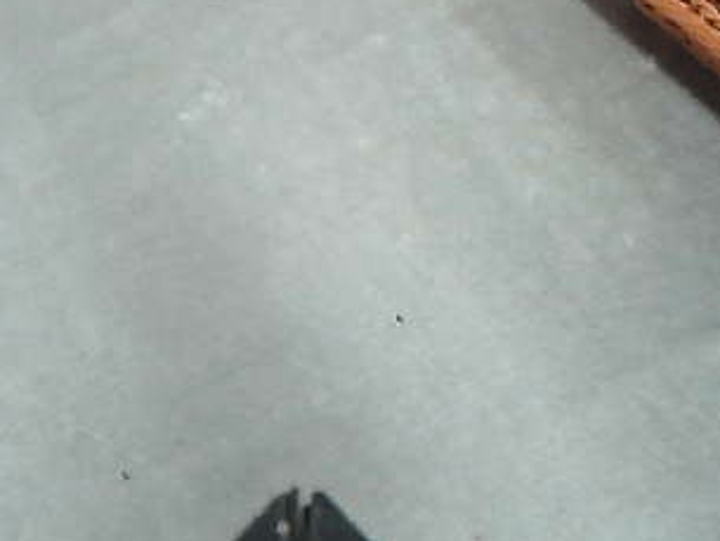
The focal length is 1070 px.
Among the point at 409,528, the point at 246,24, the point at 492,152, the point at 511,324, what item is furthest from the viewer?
the point at 246,24

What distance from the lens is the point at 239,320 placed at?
1.677ft

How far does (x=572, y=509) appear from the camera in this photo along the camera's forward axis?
17.93 inches

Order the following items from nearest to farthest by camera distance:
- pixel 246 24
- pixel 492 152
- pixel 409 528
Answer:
1. pixel 409 528
2. pixel 492 152
3. pixel 246 24

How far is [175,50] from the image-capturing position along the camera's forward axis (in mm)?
598

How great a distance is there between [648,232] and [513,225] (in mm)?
62

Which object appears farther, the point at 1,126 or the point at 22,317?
the point at 1,126

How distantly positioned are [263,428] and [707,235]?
0.227 metres

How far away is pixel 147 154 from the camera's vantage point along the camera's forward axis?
0.565 m

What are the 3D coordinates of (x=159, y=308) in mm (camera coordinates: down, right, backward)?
(18, -98, -518)

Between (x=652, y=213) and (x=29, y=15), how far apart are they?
14.41 inches

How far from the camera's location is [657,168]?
0.535 metres

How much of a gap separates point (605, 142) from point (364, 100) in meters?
0.125

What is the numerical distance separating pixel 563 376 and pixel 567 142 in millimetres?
129

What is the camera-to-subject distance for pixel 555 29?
0.584 metres

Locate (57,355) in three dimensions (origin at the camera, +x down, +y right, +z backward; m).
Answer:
(0.041, -0.146, -0.508)

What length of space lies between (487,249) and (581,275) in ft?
0.150

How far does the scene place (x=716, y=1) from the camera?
560 millimetres

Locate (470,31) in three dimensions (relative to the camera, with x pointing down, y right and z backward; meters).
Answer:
(-0.128, 0.059, -0.588)

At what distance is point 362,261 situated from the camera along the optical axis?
0.523 metres

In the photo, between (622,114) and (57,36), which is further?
(57,36)

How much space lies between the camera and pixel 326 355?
1.635 feet

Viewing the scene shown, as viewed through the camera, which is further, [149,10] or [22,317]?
[149,10]
